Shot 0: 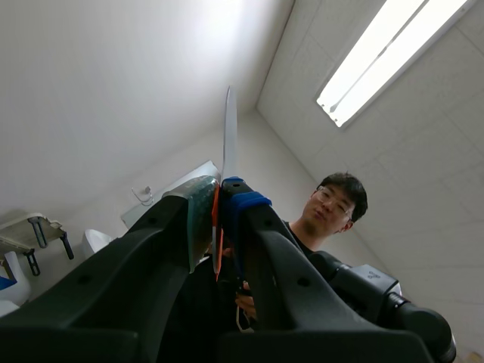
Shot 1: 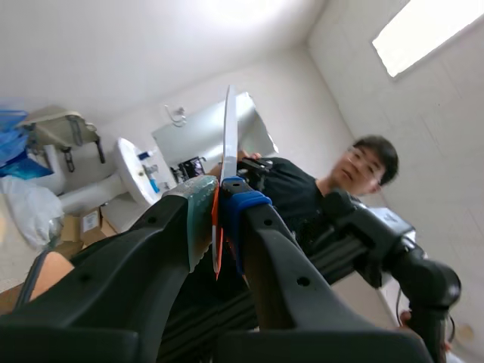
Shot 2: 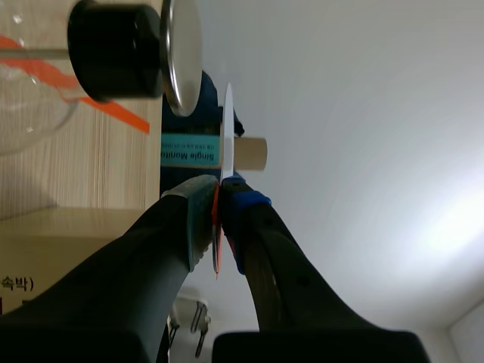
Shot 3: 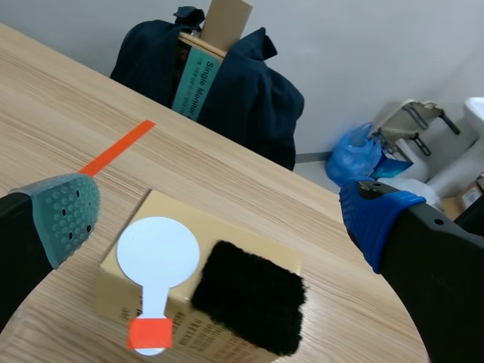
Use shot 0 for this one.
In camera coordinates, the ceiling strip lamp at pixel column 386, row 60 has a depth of 156 centimetres.
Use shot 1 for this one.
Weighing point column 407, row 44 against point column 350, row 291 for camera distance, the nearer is point column 407, row 44.
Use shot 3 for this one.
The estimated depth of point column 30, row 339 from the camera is 27 centimetres.
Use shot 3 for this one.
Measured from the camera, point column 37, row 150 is 41 centimetres away.
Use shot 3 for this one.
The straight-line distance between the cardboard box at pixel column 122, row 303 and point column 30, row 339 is 9 centimetres.
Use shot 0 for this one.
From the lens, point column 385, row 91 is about 167 centimetres away.
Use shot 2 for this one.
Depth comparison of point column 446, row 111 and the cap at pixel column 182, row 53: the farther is point column 446, row 111.
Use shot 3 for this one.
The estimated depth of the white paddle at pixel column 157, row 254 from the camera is 26 centimetres.
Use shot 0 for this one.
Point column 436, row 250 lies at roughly 207 centimetres from the camera.
